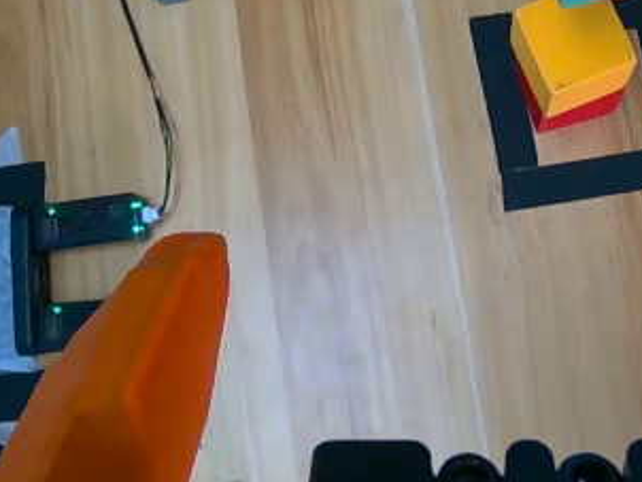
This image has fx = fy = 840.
<question>How far from the camera would you say the tape rectangle at column 498, row 102 is (inches)? No need to be exact. Answer in JSON.</question>
<answer>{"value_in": 16}</answer>
<question>What's the distance from my viewpoint to the yellow cube at column 577, row 52 (inches)? No need to be exact. Answer in JSON.</question>
<answer>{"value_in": 13}</answer>
<question>The tape rectangle at column 498, row 102 from the yellow cube at column 577, row 52, distance (inches)? No need to be exact. Answer in JSON.</question>
<answer>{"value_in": 3}</answer>
<question>Distance of pixel column 496, row 281 relative to pixel column 479, row 387 (inches)? No need to be exact. Answer in JSON.</question>
<answer>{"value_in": 2}</answer>
<question>Tell me the distance between pixel column 460, row 398 and pixel column 11, row 126. Report lengths in inches. No need to be exact. Answer in JSON.</question>
<answer>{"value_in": 11}</answer>
